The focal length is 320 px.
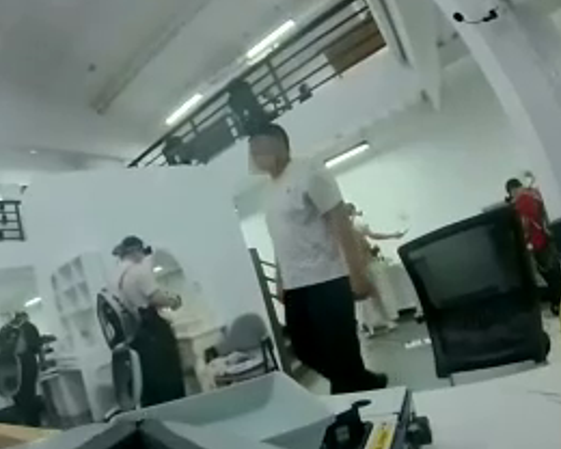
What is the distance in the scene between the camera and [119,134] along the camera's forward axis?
269.31 inches

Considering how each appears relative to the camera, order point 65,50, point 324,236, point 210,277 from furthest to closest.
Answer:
point 65,50 > point 210,277 > point 324,236

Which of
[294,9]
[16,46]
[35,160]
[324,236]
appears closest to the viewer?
[324,236]

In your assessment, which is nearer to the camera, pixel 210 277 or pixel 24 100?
pixel 210 277

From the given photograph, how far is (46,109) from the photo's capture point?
5.205 meters

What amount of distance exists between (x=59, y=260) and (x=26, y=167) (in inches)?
123.23

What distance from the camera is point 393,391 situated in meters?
0.383

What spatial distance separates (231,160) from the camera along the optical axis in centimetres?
460.3

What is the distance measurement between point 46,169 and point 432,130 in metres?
6.765

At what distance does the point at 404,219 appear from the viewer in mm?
4526

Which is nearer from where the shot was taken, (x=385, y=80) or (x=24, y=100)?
(x=385, y=80)

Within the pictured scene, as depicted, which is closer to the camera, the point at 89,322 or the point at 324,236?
the point at 324,236

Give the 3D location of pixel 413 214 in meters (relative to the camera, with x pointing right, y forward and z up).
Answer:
(1.732, 4.488, 0.138)

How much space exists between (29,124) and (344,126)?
19.044ft

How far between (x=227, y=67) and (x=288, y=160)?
6.120 metres

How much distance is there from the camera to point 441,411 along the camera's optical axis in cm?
46.7

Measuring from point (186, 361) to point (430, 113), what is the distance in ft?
14.180

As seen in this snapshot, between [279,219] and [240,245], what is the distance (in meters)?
0.891

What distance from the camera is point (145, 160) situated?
5445 millimetres

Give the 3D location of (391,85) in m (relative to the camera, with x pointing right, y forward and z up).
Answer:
(1.388, 4.023, 1.635)

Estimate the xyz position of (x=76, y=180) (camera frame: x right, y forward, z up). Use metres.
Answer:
(-2.480, 3.531, 0.618)

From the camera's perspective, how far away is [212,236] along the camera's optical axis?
8.985 ft

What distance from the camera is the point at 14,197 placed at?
15.005ft
